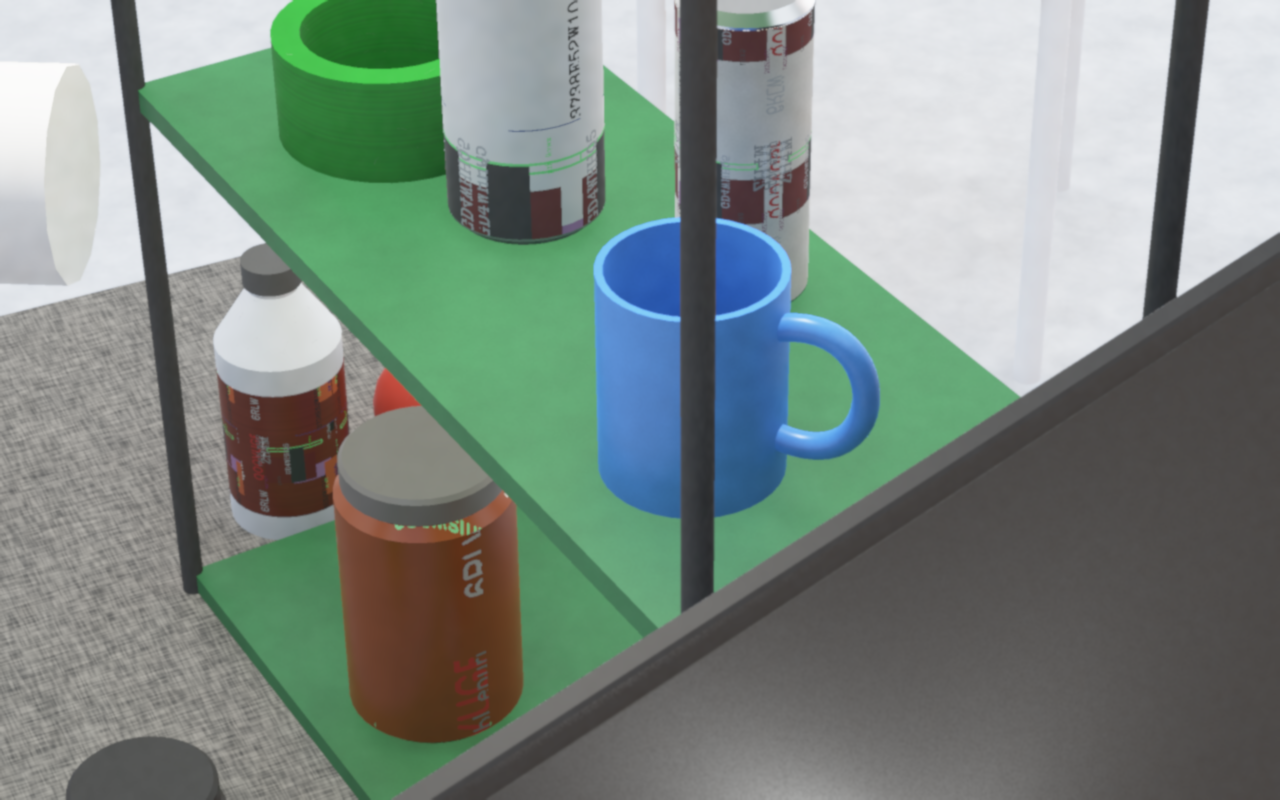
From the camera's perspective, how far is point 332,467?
1515 mm

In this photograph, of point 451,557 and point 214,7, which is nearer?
point 451,557

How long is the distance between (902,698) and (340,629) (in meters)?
0.72

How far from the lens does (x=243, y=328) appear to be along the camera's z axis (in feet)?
4.82

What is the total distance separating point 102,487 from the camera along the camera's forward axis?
1566 mm

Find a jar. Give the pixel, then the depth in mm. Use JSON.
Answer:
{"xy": [426, 582], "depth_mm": 1318}

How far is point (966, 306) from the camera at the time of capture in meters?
3.06

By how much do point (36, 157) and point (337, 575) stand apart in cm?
42.4

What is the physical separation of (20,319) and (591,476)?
70.8cm

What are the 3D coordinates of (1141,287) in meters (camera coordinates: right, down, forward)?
(0.524, -0.118, 3.092)

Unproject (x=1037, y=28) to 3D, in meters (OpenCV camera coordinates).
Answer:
(0.479, -0.448, 3.569)

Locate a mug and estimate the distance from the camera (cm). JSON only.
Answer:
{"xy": [740, 369], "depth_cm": 103.0}

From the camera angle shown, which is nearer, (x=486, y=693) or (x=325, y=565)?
(x=486, y=693)

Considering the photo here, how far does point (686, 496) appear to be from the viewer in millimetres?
948

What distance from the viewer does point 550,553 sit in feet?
4.91

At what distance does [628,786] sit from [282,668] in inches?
29.73

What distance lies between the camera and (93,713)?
1.42 metres

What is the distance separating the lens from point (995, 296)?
10.107 ft

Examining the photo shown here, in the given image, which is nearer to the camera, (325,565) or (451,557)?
(451,557)
